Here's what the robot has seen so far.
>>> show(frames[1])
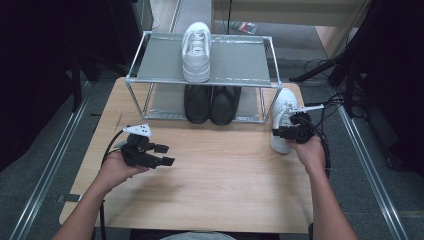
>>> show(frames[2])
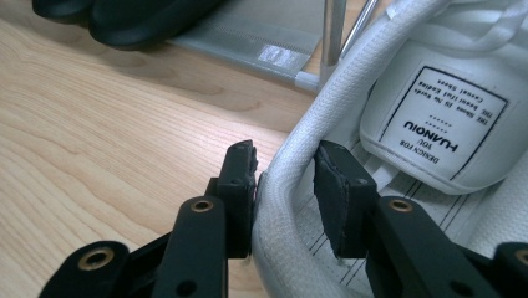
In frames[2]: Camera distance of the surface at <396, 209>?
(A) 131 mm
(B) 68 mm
(B)
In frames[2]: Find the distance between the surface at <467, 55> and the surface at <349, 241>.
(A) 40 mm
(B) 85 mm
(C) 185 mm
(B)
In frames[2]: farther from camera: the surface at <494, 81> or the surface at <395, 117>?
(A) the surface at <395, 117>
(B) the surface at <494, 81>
(A)
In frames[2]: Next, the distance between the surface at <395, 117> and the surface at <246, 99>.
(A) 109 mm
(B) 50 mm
(A)
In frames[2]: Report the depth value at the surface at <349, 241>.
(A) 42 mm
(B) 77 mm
(B)
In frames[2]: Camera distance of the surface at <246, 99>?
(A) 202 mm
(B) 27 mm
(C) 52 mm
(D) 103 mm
(A)
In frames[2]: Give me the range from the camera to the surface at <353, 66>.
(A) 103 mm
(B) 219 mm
(A)
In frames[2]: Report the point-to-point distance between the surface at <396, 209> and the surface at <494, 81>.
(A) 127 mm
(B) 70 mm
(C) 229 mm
(B)
